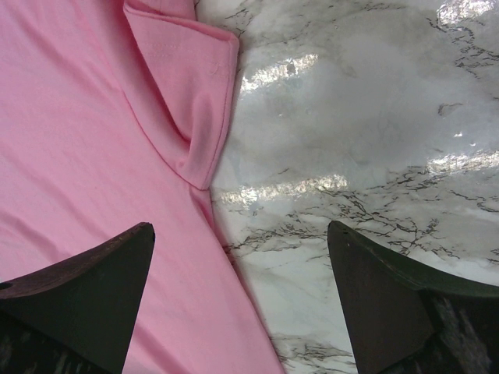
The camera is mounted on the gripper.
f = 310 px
The distance between the lens and the pink fabric at column 117, row 89 is 22.2 centimetres.
The horizontal offset in the image from the tool tip to the pink fabric at column 117, row 89 is 9.1 centimetres to the left.
